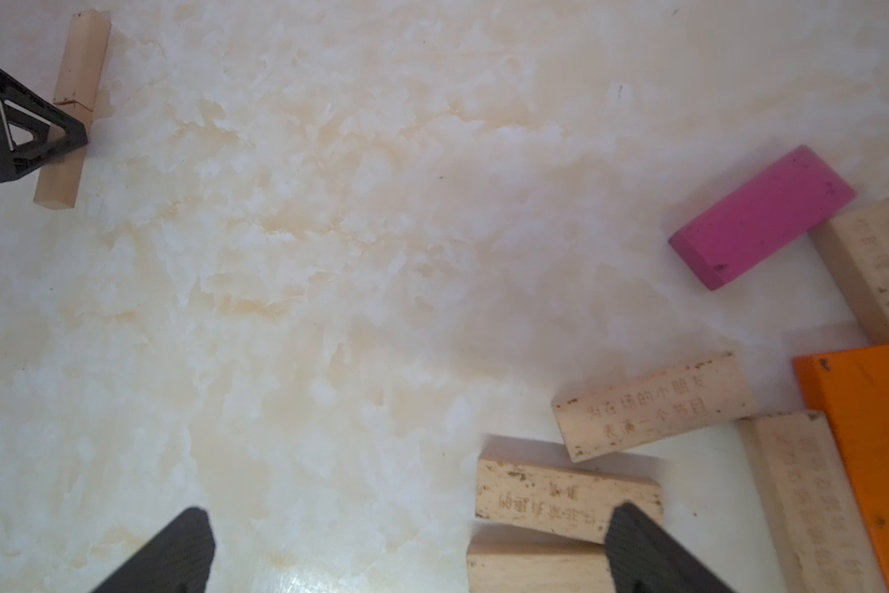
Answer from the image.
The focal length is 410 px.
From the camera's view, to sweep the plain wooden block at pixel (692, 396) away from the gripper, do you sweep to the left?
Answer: No
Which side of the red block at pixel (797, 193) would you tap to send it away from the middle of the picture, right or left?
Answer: Left
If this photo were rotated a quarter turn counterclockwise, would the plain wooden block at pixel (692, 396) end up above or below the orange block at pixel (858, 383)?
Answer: Below
